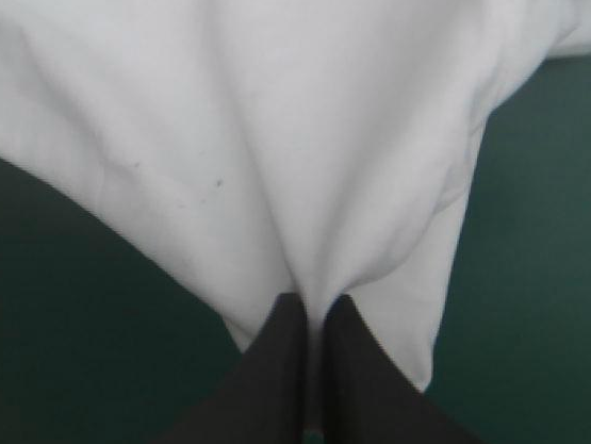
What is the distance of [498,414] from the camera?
0.755 feet

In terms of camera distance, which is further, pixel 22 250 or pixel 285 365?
pixel 22 250

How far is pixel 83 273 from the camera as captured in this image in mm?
255

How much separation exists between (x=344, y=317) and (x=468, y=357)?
0.468 feet

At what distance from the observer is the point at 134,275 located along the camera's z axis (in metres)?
0.250

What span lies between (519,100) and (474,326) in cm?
9.4

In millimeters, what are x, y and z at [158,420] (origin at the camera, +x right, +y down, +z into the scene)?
(-67, 97, 267)

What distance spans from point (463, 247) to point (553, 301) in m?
0.041

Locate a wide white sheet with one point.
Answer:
(289, 124)

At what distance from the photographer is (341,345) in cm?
9.5

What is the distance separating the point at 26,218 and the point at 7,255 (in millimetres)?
22

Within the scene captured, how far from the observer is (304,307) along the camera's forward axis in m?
0.111

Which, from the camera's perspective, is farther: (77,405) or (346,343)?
(77,405)

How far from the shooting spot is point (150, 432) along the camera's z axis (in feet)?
0.884

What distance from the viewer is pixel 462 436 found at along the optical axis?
69mm

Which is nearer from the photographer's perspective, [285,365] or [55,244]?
[285,365]

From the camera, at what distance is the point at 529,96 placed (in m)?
0.199

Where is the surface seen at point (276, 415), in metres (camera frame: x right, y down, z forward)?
(-0.003, 0.027, 0.075)
